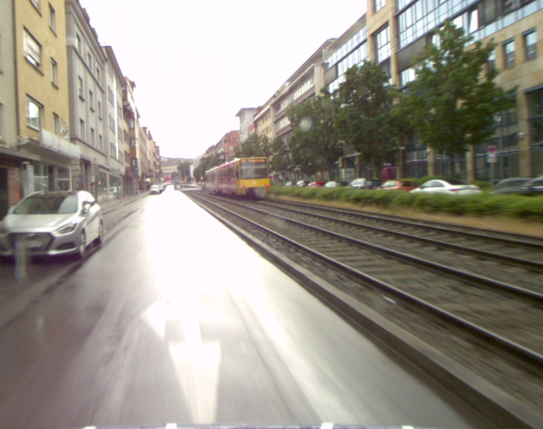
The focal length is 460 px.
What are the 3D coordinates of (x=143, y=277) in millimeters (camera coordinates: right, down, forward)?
(-2404, 1162, 8187)

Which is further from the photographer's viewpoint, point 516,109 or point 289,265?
point 516,109

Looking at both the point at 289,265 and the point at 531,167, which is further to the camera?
the point at 531,167

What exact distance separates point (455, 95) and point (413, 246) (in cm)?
1847

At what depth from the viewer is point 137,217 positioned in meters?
22.6

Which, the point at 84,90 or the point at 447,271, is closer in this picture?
the point at 447,271

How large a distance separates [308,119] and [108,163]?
22.8 metres

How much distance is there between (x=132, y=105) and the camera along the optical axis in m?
59.8

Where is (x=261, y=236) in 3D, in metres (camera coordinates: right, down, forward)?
(-0.54, 0.70, 15.60)

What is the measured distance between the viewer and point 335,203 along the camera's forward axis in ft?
86.6

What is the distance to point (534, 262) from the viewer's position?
10889 millimetres

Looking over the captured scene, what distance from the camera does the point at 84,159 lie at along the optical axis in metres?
29.3

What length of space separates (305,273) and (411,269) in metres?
2.06

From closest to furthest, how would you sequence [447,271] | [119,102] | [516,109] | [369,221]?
[447,271], [369,221], [516,109], [119,102]

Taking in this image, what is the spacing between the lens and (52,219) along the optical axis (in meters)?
9.30

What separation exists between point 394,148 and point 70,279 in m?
34.2

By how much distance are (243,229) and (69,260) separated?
8.18m

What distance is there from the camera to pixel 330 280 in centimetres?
876

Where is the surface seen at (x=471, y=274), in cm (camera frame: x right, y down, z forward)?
(341, 106, 943)

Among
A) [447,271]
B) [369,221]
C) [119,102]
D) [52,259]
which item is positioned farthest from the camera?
[119,102]

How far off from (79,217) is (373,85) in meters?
33.6

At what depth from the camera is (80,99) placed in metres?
29.4

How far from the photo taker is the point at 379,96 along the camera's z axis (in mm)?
41169
